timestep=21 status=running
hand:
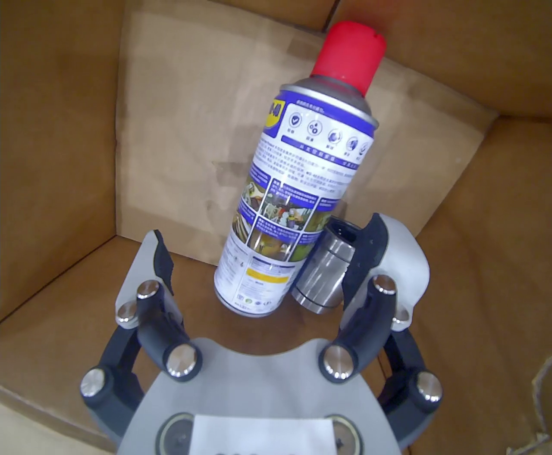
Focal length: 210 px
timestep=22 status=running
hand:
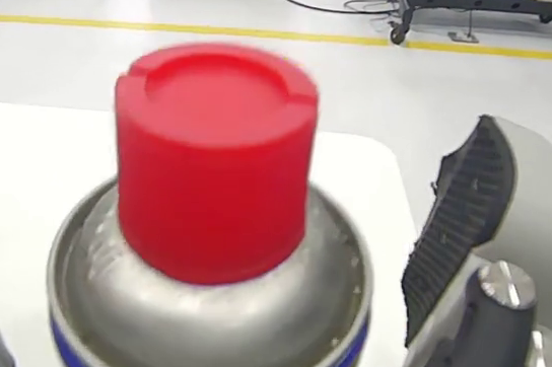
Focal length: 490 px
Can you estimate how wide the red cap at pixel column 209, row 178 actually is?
2.9cm
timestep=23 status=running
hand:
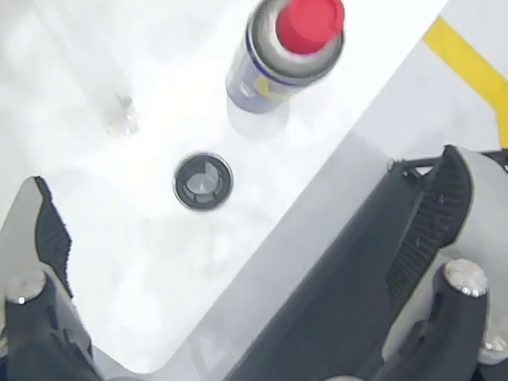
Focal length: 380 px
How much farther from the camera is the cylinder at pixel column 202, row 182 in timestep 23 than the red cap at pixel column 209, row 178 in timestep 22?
31.0cm
